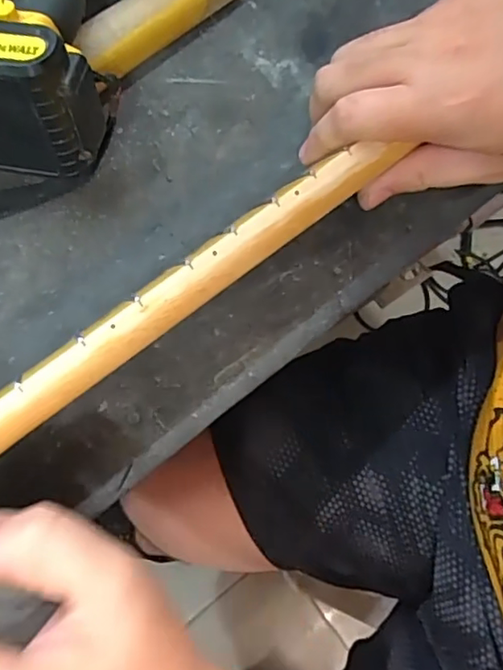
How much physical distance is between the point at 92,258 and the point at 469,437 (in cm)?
30.6

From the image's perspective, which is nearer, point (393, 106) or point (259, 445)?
point (393, 106)

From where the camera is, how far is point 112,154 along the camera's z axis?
31.9 centimetres

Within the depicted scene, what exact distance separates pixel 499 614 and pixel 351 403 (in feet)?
0.55

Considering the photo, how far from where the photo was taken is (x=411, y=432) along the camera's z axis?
46.1 cm

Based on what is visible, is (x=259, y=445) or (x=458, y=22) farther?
(x=259, y=445)

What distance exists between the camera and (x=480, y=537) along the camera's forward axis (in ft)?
1.40

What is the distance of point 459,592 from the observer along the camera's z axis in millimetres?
443

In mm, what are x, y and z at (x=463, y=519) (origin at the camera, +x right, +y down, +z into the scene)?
(147, 128, 445)

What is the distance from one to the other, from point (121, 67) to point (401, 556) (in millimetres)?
407

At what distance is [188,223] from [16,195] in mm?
99

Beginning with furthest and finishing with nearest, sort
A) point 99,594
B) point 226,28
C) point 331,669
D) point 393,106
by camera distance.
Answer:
point 331,669, point 226,28, point 393,106, point 99,594

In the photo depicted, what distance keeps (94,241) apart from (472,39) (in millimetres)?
209

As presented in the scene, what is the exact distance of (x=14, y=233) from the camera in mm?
303

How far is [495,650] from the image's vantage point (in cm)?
43.1

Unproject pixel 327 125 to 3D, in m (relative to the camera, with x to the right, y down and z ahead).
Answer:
(0.035, -0.103, 0.271)

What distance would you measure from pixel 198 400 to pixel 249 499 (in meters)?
0.19

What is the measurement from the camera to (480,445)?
0.42 meters

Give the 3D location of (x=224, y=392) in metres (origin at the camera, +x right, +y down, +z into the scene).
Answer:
(-0.016, 0.028, 0.304)

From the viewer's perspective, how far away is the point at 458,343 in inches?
19.28

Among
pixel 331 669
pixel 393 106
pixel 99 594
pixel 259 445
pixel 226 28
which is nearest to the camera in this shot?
pixel 99 594

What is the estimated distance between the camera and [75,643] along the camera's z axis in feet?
0.65
